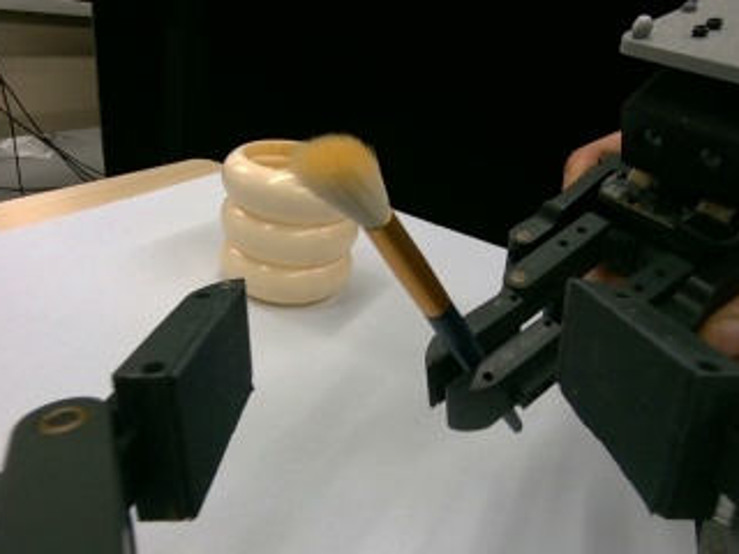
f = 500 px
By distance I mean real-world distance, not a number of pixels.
What's the spatial distance between point (95, 382) and point (400, 386)? Answer: 0.175 m
depth of point (19, 81) Answer: 1.448 m
Could you estimate how far point (79, 88) is from the camera? Answer: 1.585 m
Tell me the distance from the camera to point (79, 176). Answer: 1.710 m
Give me the range from the camera to point (400, 386). Answer: 0.316 m
What's the range from the camera to point (596, 201)? Answer: 0.192 m
For this image, determine the depth of point (95, 382). Answer: 0.271 m
